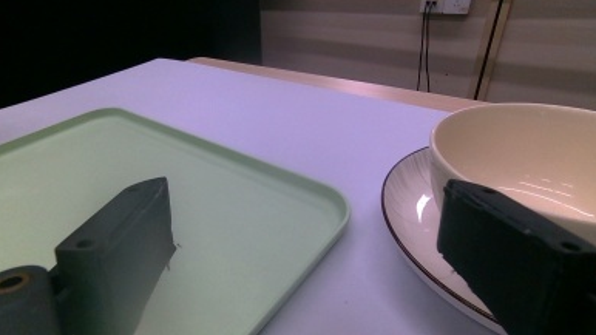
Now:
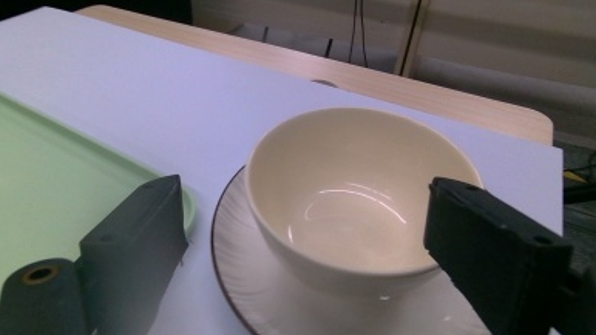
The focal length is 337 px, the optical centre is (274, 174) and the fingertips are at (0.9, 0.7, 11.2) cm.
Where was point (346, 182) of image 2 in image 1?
[512, 181]
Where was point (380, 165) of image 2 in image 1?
[551, 162]
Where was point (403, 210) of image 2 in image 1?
[588, 205]
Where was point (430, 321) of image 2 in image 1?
out of view
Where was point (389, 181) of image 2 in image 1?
[564, 177]
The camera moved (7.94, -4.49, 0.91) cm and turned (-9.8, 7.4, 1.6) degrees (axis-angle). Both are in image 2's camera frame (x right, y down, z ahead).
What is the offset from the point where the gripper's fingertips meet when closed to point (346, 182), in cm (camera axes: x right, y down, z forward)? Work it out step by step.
Match in image 1: (512, 181)
Lens distortion: small
Without the rotation = (512, 181) rotated by (9.8, -7.4, -1.6) degrees = (454, 119)
Disparity in x = 454 - 346 = 108 px
Pixels from centre = 454 - 274 = 180 px
Depth = (focal length * move right - pixels from centre * move ahead) / disparity = (337 * 7.94 - 180 * 0.91) / 108 = (2675.78 - 163.8) / 108 = 2511.98 / 108 = 23.3 cm
Right of the camera = (x - centre x) * depth / focal length = (346 - 274) * 23.3 / 337 = 5.0 cm
Down from the camera = (y - centre y) * depth / focal length = (182 - 174) * 23.3 / 337 = 0.6 cm
From the fingertips = (right, down, depth) - fingertips = (5.0, 0.6, 23.3) - (0.9, 0.7, 11.2) = (4.1, -0.1, 12.1) cm
Between the fingers? no
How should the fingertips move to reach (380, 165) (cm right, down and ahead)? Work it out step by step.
Match in image 1: (551, 162)
Lens distortion: small
Without the rotation = (551, 162) rotated by (9.8, -7.4, -1.6) degrees = (488, 100)
Disparity in x = 488 - 380 = 108 px
Pixels from centre = 488 - 274 = 214 px
Depth = (focal length * move right - pixels from centre * move ahead) / disparity = (337 * 7.94 - 214 * 0.91) / 108 = (2675.78 - 194.74) / 108 = 2481.04 / 108 = 23.0 cm
Right of the camera = (x - centre x) * depth / focal length = (380 - 274) * 23.0 / 337 = 7.2 cm
Down from the camera = (y - centre y) * depth / focal length = (165 - 174) * 23.0 / 337 = -0.6 cm
From the fingertips = (right, down, depth) - fingertips = (7.2, -0.6, 23.0) - (0.9, 0.7, 11.2) = (6.3, -1.3, 11.8) cm
Between the fingers? no
